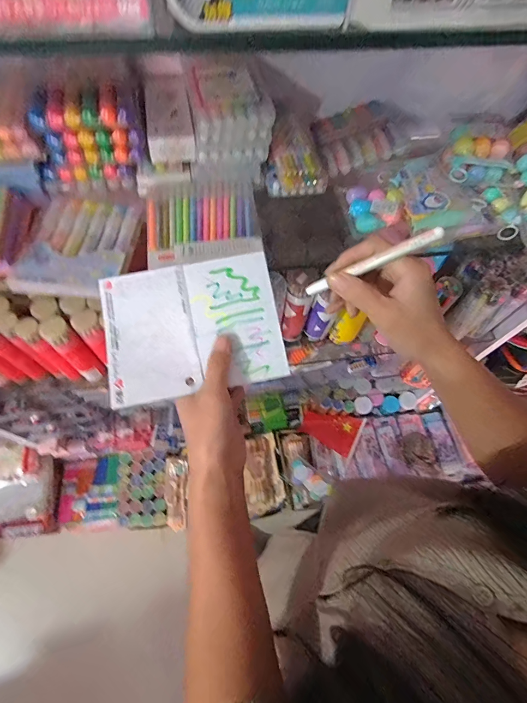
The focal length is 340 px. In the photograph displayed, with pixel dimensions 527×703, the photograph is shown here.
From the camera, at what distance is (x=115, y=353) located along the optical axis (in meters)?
0.311

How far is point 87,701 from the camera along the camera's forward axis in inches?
50.82

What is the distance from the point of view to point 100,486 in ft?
3.824

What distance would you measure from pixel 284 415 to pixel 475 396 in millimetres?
895

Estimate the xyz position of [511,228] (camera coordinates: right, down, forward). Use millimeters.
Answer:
(344, -170, 470)

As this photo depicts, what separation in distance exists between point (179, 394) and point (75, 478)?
3.626 feet

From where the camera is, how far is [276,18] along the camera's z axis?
226 mm

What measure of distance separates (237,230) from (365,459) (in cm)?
93.4

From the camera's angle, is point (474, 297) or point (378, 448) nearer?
point (474, 297)

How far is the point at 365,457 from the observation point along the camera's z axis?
113.1 cm

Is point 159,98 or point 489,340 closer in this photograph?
point 159,98

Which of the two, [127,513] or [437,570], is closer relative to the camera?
[437,570]

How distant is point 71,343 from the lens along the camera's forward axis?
0.560 m

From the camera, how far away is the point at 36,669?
4.288ft

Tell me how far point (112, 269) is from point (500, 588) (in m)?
0.442

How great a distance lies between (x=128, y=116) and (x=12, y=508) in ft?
3.688

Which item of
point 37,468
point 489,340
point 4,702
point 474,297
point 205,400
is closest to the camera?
point 205,400

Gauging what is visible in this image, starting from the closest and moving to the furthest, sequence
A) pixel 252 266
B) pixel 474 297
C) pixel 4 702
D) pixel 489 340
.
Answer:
pixel 252 266
pixel 474 297
pixel 489 340
pixel 4 702

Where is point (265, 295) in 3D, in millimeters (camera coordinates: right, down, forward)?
(2, -54, 328)

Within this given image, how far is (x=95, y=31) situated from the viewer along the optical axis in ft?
0.718

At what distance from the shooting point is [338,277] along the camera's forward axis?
279 millimetres

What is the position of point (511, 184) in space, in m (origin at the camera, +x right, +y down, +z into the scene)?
(0.356, -0.239, 0.485)

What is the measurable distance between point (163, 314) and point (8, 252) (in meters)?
0.236
